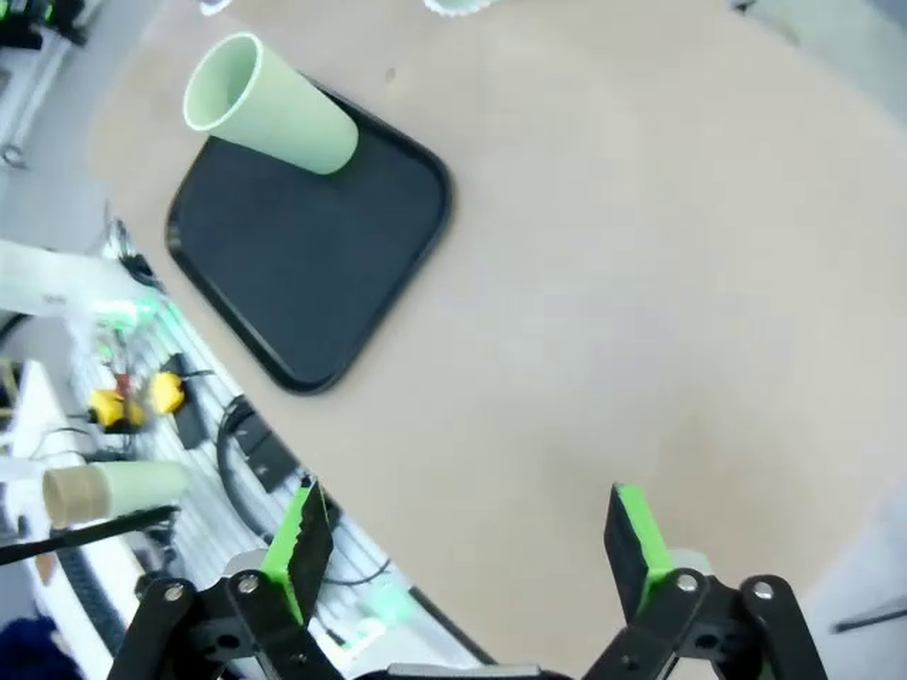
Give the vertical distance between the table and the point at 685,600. 30.1 cm
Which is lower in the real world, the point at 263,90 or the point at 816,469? the point at 816,469
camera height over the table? 39.4 cm
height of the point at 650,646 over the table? 31.4 cm
